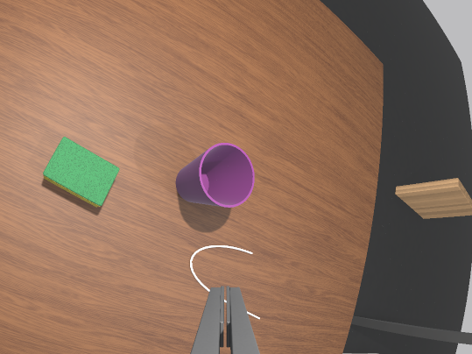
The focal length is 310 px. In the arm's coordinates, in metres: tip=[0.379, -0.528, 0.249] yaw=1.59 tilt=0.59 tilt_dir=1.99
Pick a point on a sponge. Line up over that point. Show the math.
Sponge: pixel (81, 172)
Going straight down, the gripper lands at: (99, 243)
Gap right in the picture ≈ -0.033 m
Gap up in the picture ≈ 0.095 m
Picture right, in the arm's axes = (cos(yaw), sin(yaw)) = (cos(1.59), sin(1.59)) = (-0.019, 1.000)
Picture up, in the arm's axes = (-sin(yaw), cos(yaw)) = (-1.000, -0.019)
Move = gap right * picture right + gap up * picture up = -0.033 * (-0.019, 1.000) + 0.095 * (-1.000, -0.019) = (-0.094, -0.035) m
Target = tip + move = (0.379, -0.528) + (-0.094, -0.035) = (0.285, -0.563) m
Distance to move = sqrt((-0.094)^2 + (-0.035)^2) = 0.100 m
Lined up before the move (within 0.02 m)? 0.100 >= 0.02, so no
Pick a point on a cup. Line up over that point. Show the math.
Cup: pixel (218, 177)
Going straight down, the gripper lands at: (99, 243)
Gap right in the picture ≈ 0.179 m
Gap up in the picture ≈ 0.104 m
Picture right, in the arm's axes = (cos(yaw), sin(yaw)) = (cos(1.59), sin(1.59)) = (-0.019, 1.000)
Picture up, in the arm's axes = (-sin(yaw), cos(yaw)) = (-1.000, -0.019)
Move = gap right * picture right + gap up * picture up = 0.179 * (-0.019, 1.000) + 0.104 * (-1.000, -0.019) = (-0.107, 0.177) m
Target = tip + move = (0.379, -0.528) + (-0.107, 0.177) = (0.272, -0.351) m
Distance to move = sqrt((-0.107)^2 + 0.177^2) = 0.207 m
Lined up before the move (within 0.02 m)? 0.207 >= 0.02, so no
